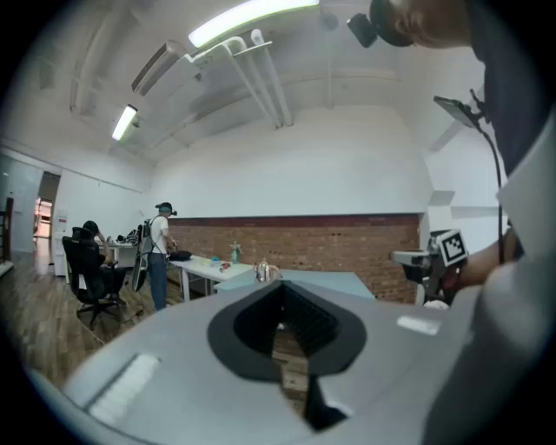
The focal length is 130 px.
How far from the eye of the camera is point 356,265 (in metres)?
1.33

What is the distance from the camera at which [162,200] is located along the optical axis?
2.30m

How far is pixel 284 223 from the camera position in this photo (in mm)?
1625

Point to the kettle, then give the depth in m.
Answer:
[263, 271], 1.009 m

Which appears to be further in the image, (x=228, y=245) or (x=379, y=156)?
(x=228, y=245)

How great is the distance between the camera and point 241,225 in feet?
5.88

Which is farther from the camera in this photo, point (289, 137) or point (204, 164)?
point (204, 164)

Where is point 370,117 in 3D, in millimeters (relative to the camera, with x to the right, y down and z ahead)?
(1285, -1447, 1312)

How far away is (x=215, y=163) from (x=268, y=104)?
1184 millimetres

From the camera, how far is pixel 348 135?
1.38 meters

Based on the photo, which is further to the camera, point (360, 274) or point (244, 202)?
point (244, 202)

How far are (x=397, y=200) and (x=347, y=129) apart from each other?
3.572ft

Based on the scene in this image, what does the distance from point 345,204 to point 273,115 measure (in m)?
1.45

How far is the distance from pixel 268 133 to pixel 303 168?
2.675 feet

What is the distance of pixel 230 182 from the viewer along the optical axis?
177.6 cm

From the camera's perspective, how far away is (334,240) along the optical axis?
4.704 feet

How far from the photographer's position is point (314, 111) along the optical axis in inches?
61.12

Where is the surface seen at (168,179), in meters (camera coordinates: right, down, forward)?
(-2.361, -0.919, 2.304)
